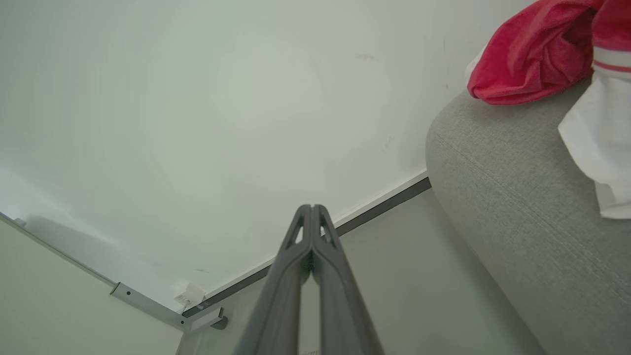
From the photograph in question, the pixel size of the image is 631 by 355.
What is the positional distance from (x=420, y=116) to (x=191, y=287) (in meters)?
1.041

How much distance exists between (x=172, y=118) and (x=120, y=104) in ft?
0.433

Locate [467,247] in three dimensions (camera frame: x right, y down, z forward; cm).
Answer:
(35.4, 12.0, 55.5)

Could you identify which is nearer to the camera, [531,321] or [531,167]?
[531,167]

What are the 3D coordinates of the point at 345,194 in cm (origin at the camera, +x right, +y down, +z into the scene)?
(9.4, -0.7, 75.5)

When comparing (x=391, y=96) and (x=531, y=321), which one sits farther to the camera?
(x=391, y=96)

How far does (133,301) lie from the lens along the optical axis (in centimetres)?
79.7

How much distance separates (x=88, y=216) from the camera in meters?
0.798

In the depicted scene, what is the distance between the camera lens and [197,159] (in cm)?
68.5

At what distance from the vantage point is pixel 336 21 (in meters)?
0.510

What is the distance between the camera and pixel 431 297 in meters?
0.530

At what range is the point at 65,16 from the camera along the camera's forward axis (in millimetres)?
484

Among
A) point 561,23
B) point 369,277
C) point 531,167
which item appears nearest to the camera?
point 561,23

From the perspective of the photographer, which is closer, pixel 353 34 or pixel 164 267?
pixel 353 34

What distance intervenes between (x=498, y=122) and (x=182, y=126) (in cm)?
67.4

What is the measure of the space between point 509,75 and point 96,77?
2.659 ft

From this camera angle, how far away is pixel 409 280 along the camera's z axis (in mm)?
589

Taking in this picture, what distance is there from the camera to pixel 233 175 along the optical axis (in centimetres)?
71.7

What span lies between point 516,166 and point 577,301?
0.420 feet

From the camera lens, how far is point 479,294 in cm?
47.5

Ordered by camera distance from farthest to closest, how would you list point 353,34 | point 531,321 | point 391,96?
point 391,96 > point 353,34 > point 531,321

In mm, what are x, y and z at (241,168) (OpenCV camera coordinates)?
(-214, -80, 704)

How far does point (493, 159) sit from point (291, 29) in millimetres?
478
